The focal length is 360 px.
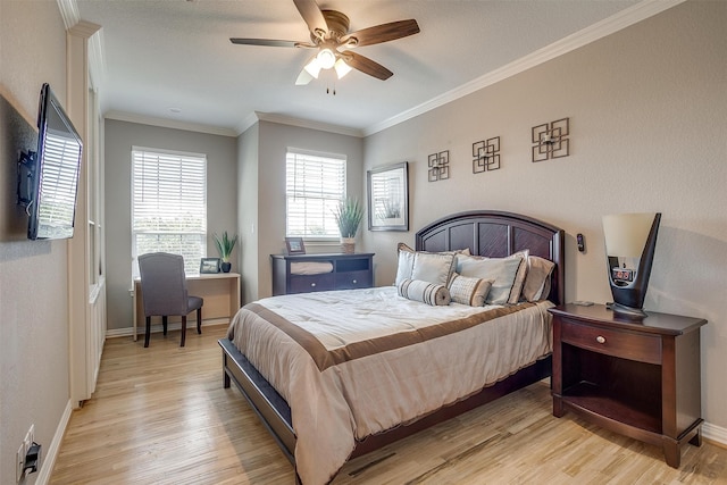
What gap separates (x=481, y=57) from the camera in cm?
302

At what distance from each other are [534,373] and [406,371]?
4.41 ft

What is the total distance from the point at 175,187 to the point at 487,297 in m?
4.16

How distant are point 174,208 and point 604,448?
16.5 feet

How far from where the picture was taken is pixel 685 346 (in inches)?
79.4

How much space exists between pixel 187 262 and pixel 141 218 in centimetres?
79

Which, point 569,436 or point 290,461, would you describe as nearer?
point 290,461

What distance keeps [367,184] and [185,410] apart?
11.6 feet

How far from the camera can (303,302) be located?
9.27 feet

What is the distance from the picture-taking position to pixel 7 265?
4.35 ft

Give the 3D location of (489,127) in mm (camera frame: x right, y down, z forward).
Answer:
(1205, -1102, 3420)

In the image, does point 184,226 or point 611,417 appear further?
point 184,226

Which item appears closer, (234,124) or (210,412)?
(210,412)

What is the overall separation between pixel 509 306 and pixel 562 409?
0.75 metres

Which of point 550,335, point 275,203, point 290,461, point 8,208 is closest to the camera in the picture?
point 8,208

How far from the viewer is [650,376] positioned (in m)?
2.36

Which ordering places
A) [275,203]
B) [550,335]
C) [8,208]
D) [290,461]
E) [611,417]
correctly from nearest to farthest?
[8,208]
[290,461]
[611,417]
[550,335]
[275,203]

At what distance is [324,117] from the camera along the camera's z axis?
456cm

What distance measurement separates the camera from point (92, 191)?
302cm

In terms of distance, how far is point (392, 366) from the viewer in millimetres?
1896

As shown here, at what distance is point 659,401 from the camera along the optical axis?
7.71 feet

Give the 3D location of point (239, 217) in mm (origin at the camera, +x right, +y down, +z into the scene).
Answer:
(-1765, -355, 5055)

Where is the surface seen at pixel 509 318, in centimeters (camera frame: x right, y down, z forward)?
(102, 53, 250)
